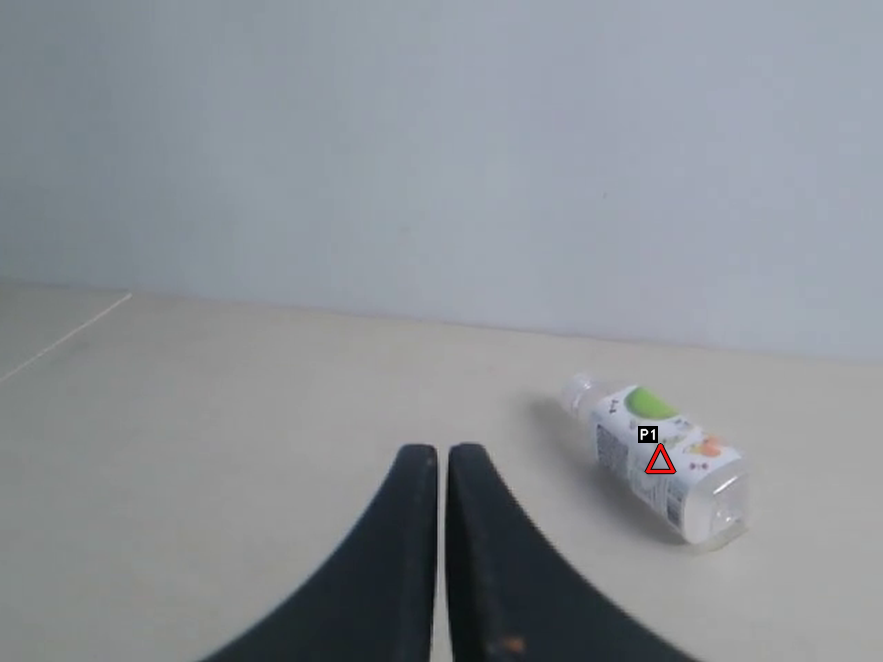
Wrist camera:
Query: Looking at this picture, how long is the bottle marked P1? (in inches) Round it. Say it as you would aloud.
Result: seven inches
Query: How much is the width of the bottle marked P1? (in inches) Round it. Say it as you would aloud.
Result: three inches
